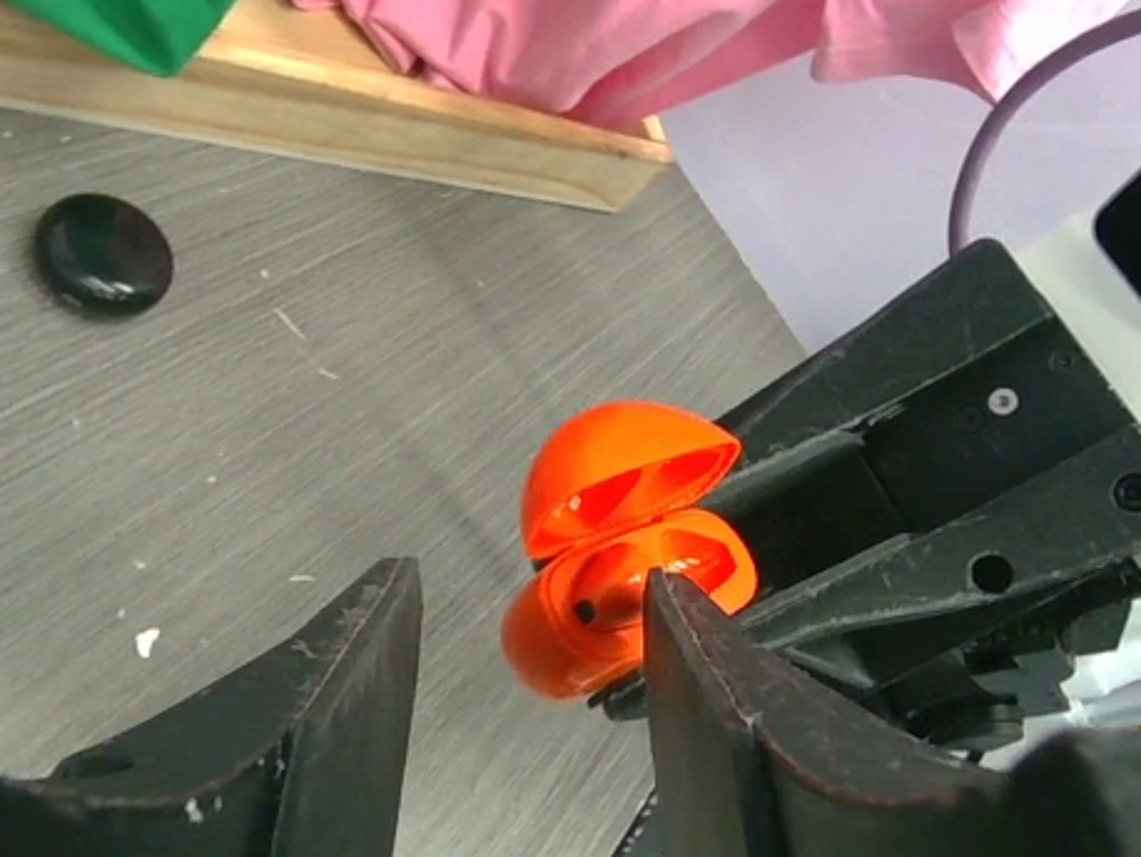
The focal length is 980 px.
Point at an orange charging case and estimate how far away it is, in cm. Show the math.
Position in the image: (621, 474)
Edges: (630, 402), (630, 671)
Span in pixels = 671 - 402 = 269 px
Physical span ~ 4.3 cm
Depth = focal length * physical span / span in pixels = 980 * 4.3 / 269 = 15.7 cm
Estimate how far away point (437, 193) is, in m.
0.512
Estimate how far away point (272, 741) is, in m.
0.080
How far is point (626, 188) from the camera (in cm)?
58.9
